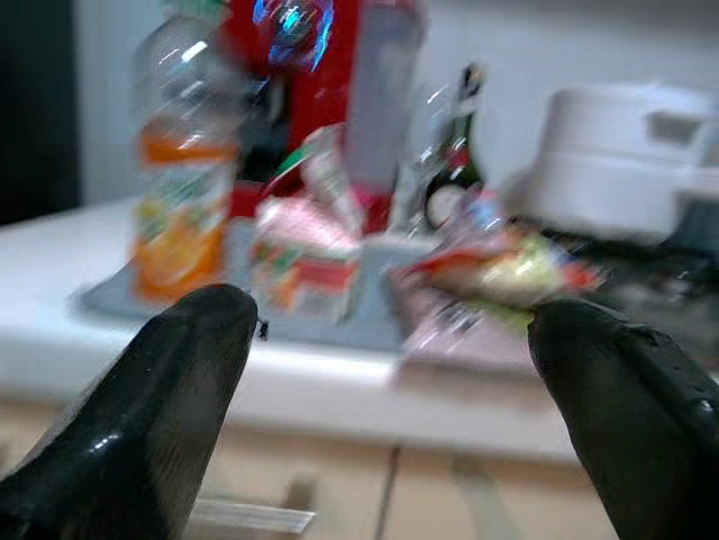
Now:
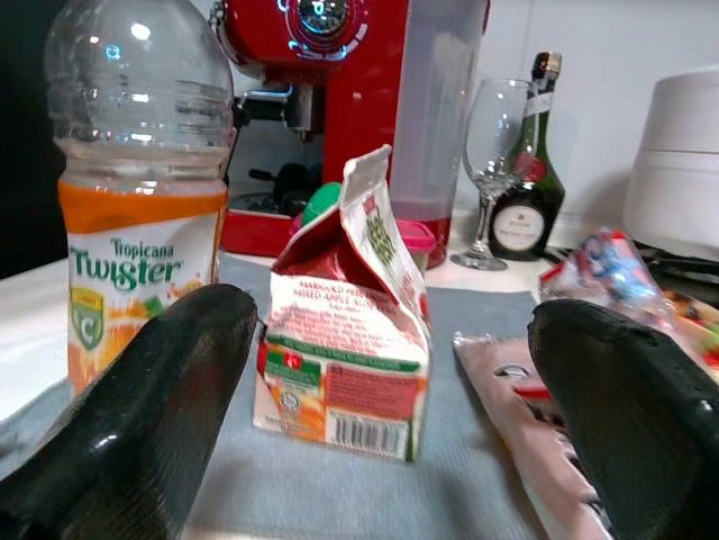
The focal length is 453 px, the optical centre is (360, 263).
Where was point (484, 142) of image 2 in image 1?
[421, 135]
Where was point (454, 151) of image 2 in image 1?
[395, 139]
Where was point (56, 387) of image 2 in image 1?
[110, 279]
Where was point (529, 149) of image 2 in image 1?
[457, 143]
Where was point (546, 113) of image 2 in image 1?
[472, 113]
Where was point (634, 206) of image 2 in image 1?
[534, 190]
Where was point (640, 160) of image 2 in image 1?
[539, 155]
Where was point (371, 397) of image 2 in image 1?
[324, 276]
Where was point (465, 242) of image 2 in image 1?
[405, 218]
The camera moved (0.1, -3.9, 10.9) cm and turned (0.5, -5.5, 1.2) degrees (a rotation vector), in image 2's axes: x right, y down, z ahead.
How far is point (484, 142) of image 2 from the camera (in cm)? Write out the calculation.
In image 1: (421, 135)
Lens distortion: small
Without the rotation = (421, 135) rotated by (-0.5, 5.5, -1.2) degrees = (463, 135)
Shift in x = 463 - 484 = -21 px
Pixels from centre = 463 - 360 = 103 px
Depth = (focal length * move right - pixels from centre * move ahead) / shift = (453 * 0.1 - 103 * 10.9) / (-21) = (45.3 - 1122.7) / (-21) = -1077.4 / (-21) = 51.3 cm
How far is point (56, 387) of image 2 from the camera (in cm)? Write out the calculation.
In image 1: (110, 279)
Lens distortion: small
Without the rotation = (110, 279) rotated by (-0.5, 5.5, -1.2) degrees = (164, 287)
Shift in x = 164 - 56 = 108 px
Pixels from centre = 164 - 360 = -196 px
Depth = (focal length * move right - pixels from centre * move ahead) / shift = (453 * 0.1 - (-196) * 10.9) / 108 = (45.3 - (-2136.4)) / 108 = 2181.7 / 108 = 20.2 cm
